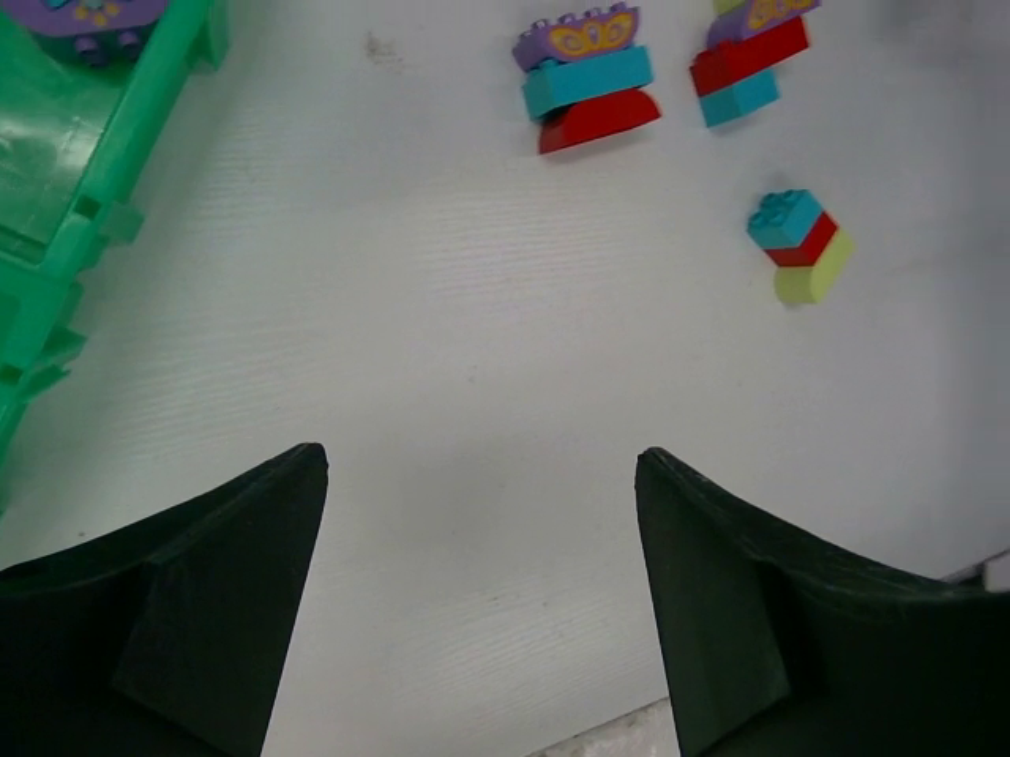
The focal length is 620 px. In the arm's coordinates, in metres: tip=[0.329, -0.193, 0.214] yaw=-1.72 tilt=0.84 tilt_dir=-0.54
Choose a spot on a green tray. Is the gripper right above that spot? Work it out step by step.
Green tray: pixel (79, 125)
Going straight down, the gripper lands at: (347, 377)
Gap right in the image ≈ -0.113 m
Gap up in the image ≈ 0.115 m
Image right, in the arm's axes = (cos(yaw), sin(yaw)) = (cos(-1.72), sin(-1.72)) = (-0.149, -0.989)
Image up, in the arm's axes = (-sin(yaw), cos(yaw)) = (0.989, -0.149)
Move = gap right * image right + gap up * image up = -0.113 * (-0.149, -0.989) + 0.115 * (0.989, -0.149) = (0.131, 0.095) m
Target = tip + move = (0.329, -0.193) + (0.131, 0.095) = (0.460, -0.098) m
Length of the move = sqrt(0.131^2 + 0.095^2) = 0.162 m
Lined up (within 0.02 m)? 0.162 >= 0.02, so no
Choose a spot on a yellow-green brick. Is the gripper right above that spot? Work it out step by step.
Yellow-green brick: pixel (805, 284)
Going straight down, the gripper lands at: (347, 377)
Gap right in the image ≈ 0.284 m
Gap up in the image ≈ 0.053 m
Image right, in the arm's axes = (cos(yaw), sin(yaw)) = (cos(-1.72), sin(-1.72)) = (-0.149, -0.989)
Image up, in the arm's axes = (-sin(yaw), cos(yaw)) = (0.989, -0.149)
Move = gap right * image right + gap up * image up = 0.284 * (-0.149, -0.989) + 0.053 * (0.989, -0.149) = (0.010, -0.289) m
Target = tip + move = (0.329, -0.193) + (0.010, -0.289) = (0.339, -0.482) m
Length of the move = sqrt(0.010^2 + (-0.289)^2) = 0.289 m
Lined up (within 0.02 m)? 0.289 >= 0.02, so no
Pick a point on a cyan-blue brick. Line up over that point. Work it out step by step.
Cyan-blue brick: pixel (556, 85)
Going straight down, the gripper lands at: (347, 377)
Gap right in the image ≈ 0.101 m
Gap up in the image ≈ 0.149 m
Image right, in the arm's axes = (cos(yaw), sin(yaw)) = (cos(-1.72), sin(-1.72)) = (-0.149, -0.989)
Image up, in the arm's axes = (-sin(yaw), cos(yaw)) = (0.989, -0.149)
Move = gap right * image right + gap up * image up = 0.101 * (-0.149, -0.989) + 0.149 * (0.989, -0.149) = (0.132, -0.122) m
Target = tip + move = (0.329, -0.193) + (0.132, -0.122) = (0.461, -0.315) m
Length of the move = sqrt(0.132^2 + (-0.122)^2) = 0.180 m
Lined up before moving (within 0.02 m)? 0.180 >= 0.02, so no
